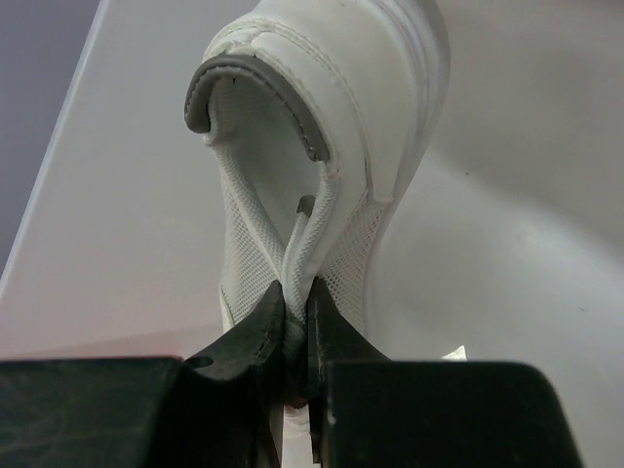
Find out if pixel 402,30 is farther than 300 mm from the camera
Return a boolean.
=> False
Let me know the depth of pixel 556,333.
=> 19 cm
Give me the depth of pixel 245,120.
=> 12 cm
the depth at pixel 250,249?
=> 14 cm
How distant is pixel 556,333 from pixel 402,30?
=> 16 cm
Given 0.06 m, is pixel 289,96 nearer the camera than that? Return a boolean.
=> False
